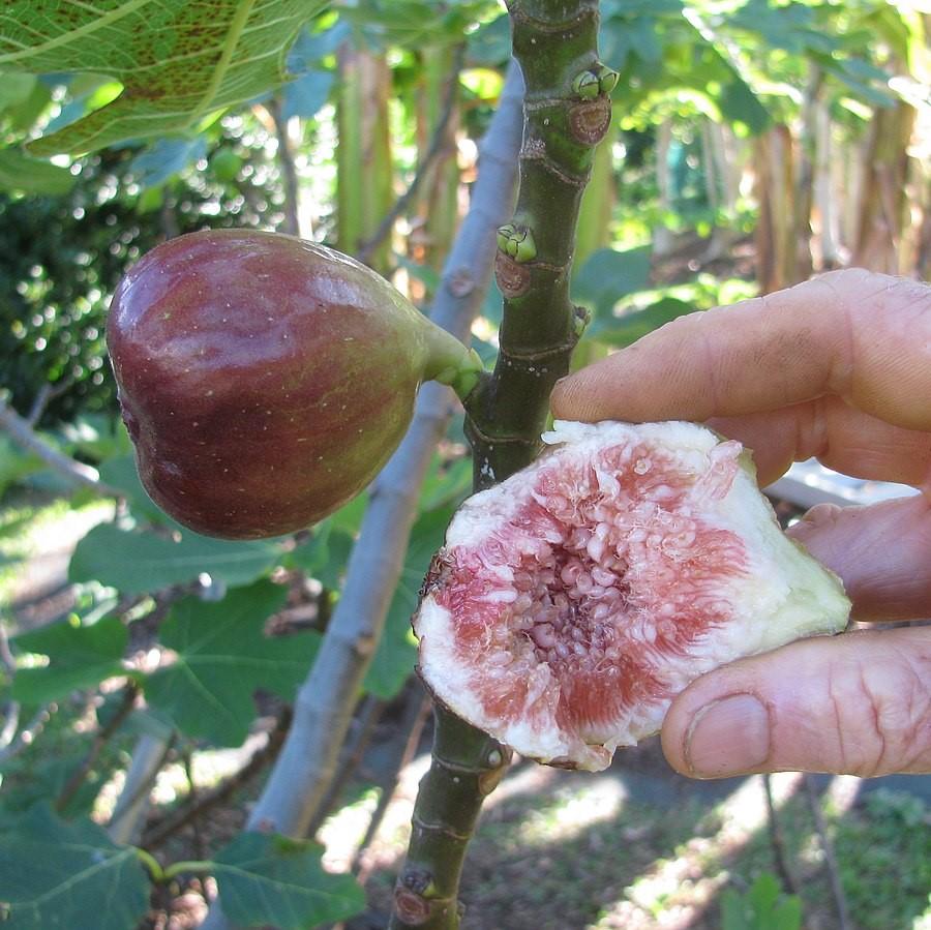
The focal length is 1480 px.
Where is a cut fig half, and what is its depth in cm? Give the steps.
Position in the image: (609, 589)
Opposite edges: (420, 669), (774, 517)
Apparent size = √((774 - 420)² + (669 - 517)²) = 385 px
Real size ≈ 6.4 cm
Depth = focal length × real size / apparent size = 1480 × 6.4 / 385 = 24.6 cm
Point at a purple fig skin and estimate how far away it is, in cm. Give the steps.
Position in the image: (262, 379)
Opposite edges: (113, 366), (463, 351)
Apparent size = √((463 - 113)² + (366 - 351)²) = 350 px
Real size ≈ 5.2 cm
Depth = focal length × real size / apparent size = 1480 × 5.2 / 350 = 22.0 cm
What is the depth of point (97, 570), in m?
0.32
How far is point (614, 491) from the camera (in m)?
0.25
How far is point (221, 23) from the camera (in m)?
0.21
